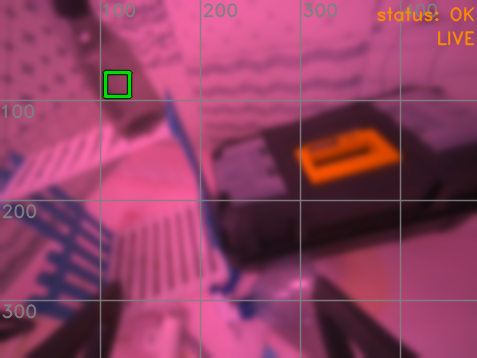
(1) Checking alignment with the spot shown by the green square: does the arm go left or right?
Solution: left
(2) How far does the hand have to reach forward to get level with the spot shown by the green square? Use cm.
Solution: about 20.8 centimeters
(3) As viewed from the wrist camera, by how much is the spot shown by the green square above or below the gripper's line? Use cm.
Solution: up: 7.1 centimeters
